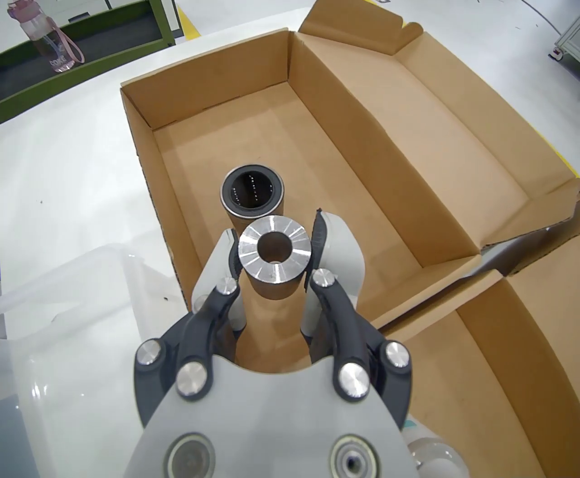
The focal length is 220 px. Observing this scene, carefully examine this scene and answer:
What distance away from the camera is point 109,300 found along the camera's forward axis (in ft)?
0.615

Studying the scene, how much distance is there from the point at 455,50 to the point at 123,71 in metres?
1.966

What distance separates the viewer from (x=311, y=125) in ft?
0.906

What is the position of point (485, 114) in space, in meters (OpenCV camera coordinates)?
(0.278, -0.158, 0.276)

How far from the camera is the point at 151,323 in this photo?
0.119m

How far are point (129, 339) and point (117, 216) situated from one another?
0.443 feet

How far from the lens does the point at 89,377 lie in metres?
0.187

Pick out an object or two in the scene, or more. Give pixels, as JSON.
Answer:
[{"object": "bored sleeve", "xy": [274, 254]}]

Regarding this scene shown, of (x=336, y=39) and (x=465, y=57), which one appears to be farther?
(x=465, y=57)

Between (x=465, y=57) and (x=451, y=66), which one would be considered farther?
(x=465, y=57)

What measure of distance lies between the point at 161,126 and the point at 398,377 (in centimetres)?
34.1

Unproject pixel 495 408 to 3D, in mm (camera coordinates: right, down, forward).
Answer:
(192, 163, 171)

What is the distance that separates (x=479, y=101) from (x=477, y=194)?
198 millimetres

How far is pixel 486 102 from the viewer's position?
275 millimetres

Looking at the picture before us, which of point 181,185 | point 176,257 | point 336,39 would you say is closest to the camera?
point 176,257

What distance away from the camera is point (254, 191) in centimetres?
19.0

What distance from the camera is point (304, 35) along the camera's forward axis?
0.249 m

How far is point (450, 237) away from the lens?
0.566 ft
